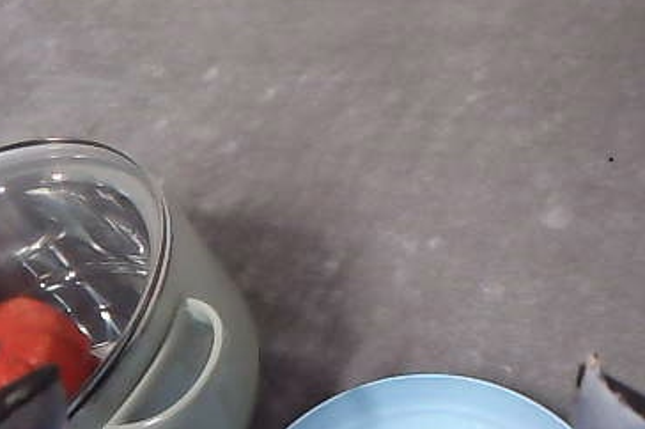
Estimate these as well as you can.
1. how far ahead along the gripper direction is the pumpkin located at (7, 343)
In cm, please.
24.8
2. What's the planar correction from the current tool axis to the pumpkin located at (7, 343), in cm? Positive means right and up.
[-16.0, -13.0]
